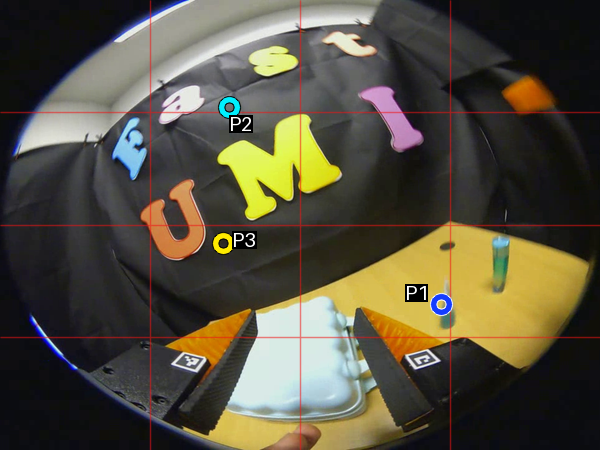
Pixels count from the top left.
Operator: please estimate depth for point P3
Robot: 25.6 inches
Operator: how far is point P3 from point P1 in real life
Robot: 26.7 inches
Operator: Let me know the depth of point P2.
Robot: 22.8 inches
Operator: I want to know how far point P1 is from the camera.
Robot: 13.3 inches
